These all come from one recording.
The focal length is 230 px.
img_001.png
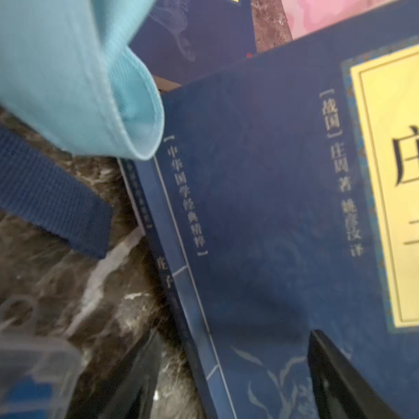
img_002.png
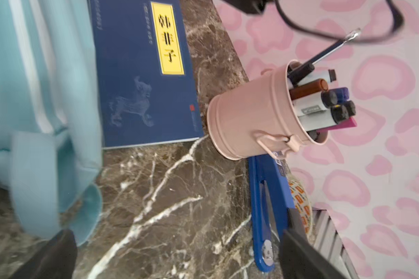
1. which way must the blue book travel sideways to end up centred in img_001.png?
left
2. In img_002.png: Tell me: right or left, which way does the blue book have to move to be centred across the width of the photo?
right
